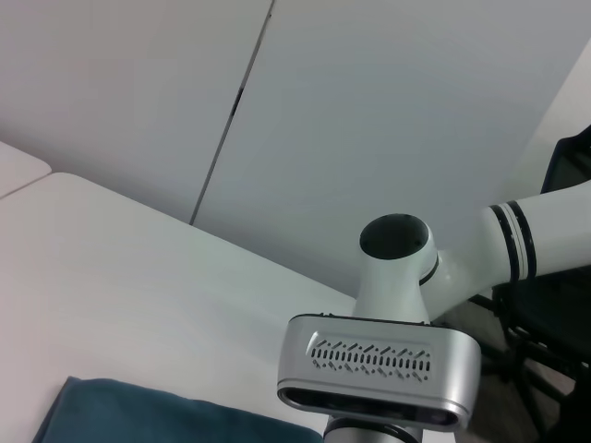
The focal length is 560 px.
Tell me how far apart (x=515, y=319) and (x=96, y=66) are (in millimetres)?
1669

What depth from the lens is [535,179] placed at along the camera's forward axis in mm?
2595

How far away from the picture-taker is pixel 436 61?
742mm

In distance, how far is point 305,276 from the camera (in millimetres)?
831

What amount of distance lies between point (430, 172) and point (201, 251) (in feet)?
1.118

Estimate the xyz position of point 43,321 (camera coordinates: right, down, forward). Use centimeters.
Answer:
(-22.9, 9.0, 53.0)

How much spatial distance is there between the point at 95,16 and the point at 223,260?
1.224 feet

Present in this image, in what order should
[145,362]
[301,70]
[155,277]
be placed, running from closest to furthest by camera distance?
[145,362] → [155,277] → [301,70]

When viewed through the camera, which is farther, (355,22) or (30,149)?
(30,149)

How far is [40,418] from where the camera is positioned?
434 mm

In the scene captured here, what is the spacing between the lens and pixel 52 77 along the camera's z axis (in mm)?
804

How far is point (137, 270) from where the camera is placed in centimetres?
66.6

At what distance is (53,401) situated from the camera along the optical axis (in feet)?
1.488

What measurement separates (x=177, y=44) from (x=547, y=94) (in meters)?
0.496

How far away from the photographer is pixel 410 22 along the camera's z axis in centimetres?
72.7

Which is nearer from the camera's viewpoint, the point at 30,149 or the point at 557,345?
the point at 30,149

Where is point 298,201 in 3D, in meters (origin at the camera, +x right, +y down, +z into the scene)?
(0.014, -0.036, 0.837)
